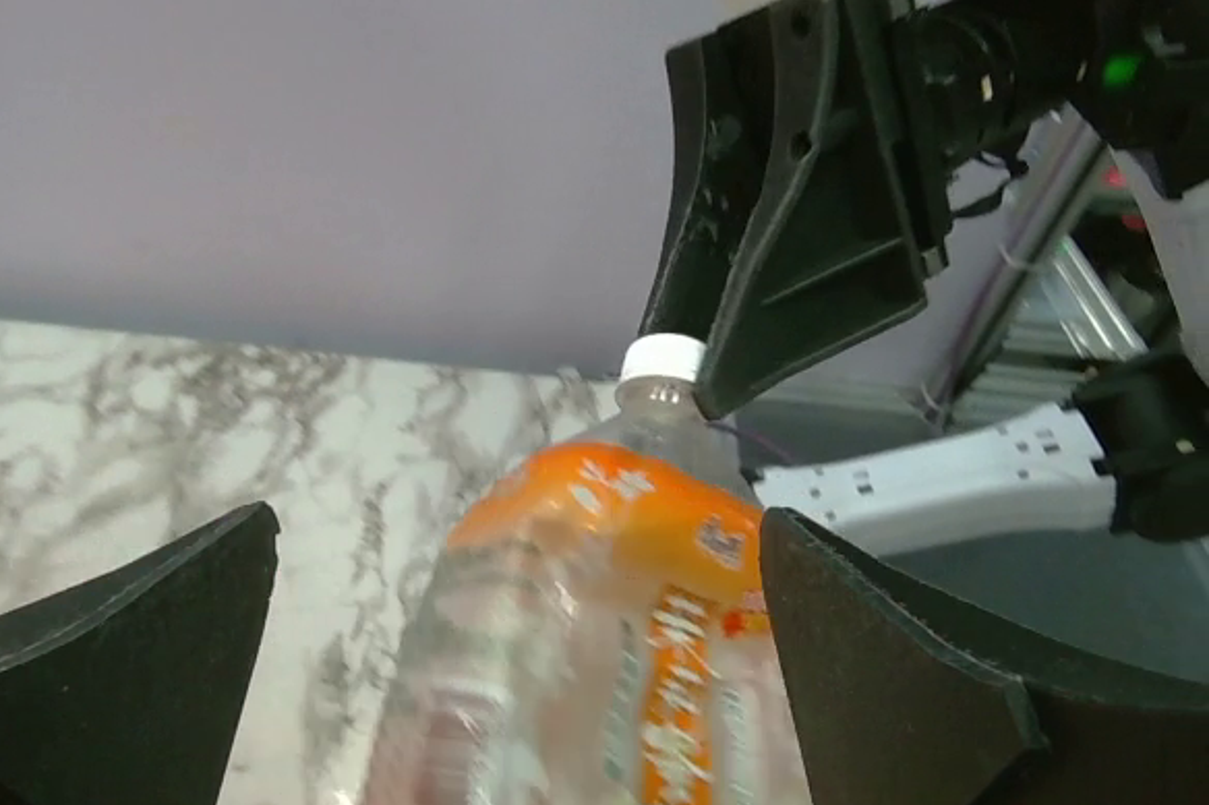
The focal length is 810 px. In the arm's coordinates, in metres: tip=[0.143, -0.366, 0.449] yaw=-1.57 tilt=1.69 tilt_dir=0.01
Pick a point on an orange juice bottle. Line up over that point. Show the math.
Orange juice bottle: at (584, 750)
Spot straight below the gripper: (511, 631)
Offset right in the picture ≈ 0.017 m
Offset up in the picture ≈ -0.018 m
Picture right, in the arm's axes = (cos(yaw), sin(yaw)) = (cos(-1.57), sin(-1.57)) = (0.001, -1.000)
Picture up, in the arm's axes = (-sin(yaw), cos(yaw)) = (1.000, 0.001)
Move = offset right · picture right + offset up · picture up = 0.017 · (0.001, -1.000) + (-0.018) · (1.000, 0.001) = (-0.018, -0.017) m
Target = tip + move = (0.143, -0.366) + (-0.018, -0.017) = (0.125, -0.383) m
Distance to move = √((-0.018)² + (-0.017)²) = 0.025 m
Lined up already (within 0.02 m)? 0.025 ≥ 0.02, so no
